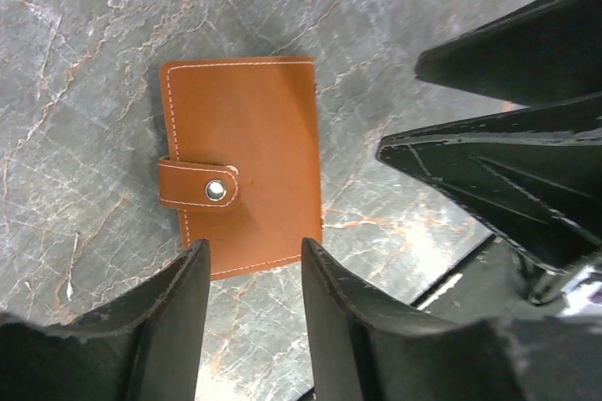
Based on this photo, what's the distance between the small metal snap stud at 215,189 and the brown card holder at 239,171? Round it. Write numbers in words. Two centimetres
To grasp the brown card holder, what opening width is needed? Round it. Write numbers in words. Eight centimetres
